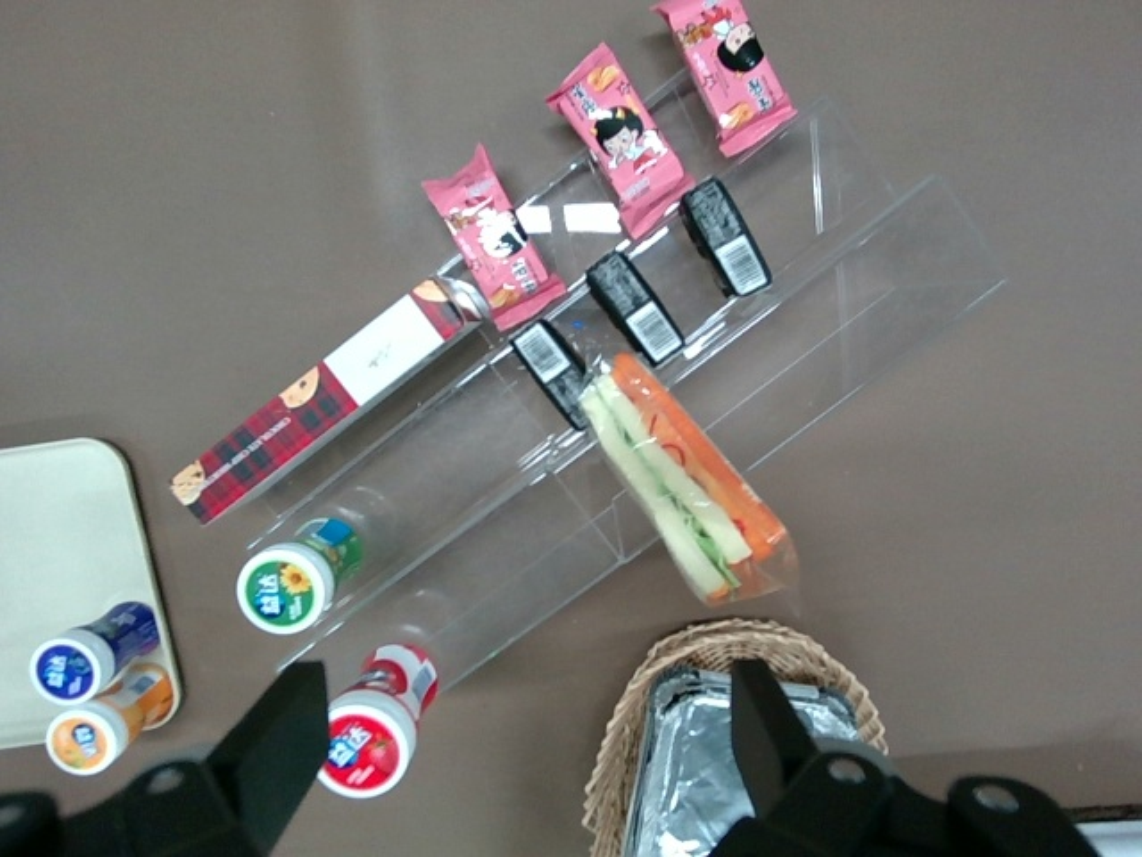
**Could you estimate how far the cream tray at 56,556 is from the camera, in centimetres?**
59.9 centimetres

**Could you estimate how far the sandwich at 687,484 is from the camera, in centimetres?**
35.5 centimetres

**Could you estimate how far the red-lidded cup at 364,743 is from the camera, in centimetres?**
36.6 centimetres

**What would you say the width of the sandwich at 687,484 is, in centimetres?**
4.9 centimetres

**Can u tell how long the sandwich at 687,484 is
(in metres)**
0.156 metres

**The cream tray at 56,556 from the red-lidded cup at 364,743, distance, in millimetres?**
421 millimetres

